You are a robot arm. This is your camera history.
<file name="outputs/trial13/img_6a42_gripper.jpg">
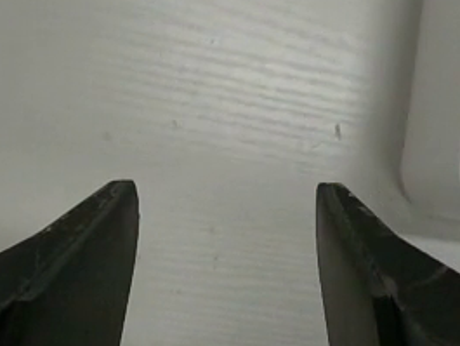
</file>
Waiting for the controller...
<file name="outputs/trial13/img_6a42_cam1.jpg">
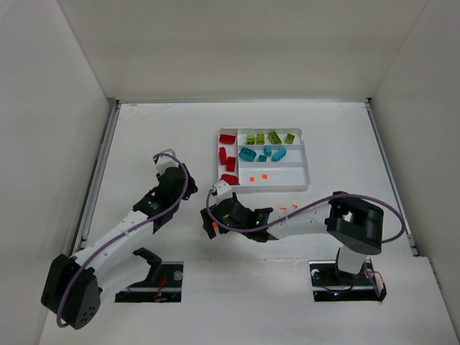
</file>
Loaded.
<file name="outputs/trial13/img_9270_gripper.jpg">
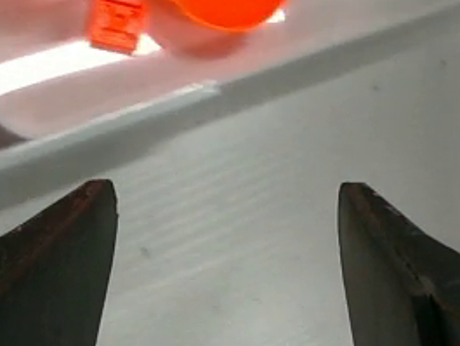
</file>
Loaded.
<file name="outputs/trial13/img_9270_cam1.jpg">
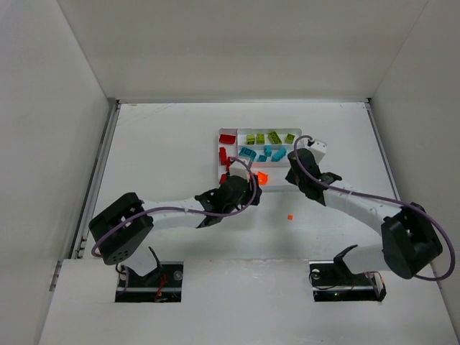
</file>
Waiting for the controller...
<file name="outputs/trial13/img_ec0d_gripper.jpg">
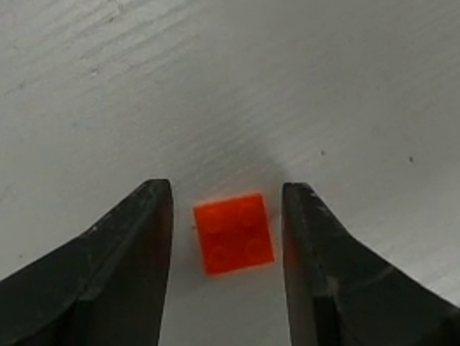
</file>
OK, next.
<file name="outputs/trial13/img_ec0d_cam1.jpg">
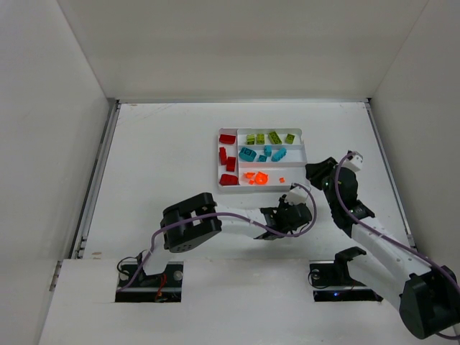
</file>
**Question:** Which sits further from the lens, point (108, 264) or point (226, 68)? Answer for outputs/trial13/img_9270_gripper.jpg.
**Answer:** Point (226, 68).

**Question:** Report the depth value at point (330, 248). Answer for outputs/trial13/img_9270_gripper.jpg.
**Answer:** 9.5 inches.

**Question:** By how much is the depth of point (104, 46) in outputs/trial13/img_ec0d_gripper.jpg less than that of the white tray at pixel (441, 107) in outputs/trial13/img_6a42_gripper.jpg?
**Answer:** 3.7 inches.

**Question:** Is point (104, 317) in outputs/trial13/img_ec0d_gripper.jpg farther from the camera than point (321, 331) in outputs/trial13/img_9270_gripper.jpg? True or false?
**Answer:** False.

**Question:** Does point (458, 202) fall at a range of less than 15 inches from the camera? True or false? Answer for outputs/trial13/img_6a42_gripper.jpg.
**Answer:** True.

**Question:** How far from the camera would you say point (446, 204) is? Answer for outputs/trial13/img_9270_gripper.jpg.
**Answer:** 10.2 inches.

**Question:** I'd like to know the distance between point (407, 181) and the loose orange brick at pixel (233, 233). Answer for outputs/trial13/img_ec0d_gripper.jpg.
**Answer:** 1.7 inches.

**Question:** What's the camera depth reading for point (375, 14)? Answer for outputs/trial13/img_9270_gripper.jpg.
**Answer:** 9.9 inches.

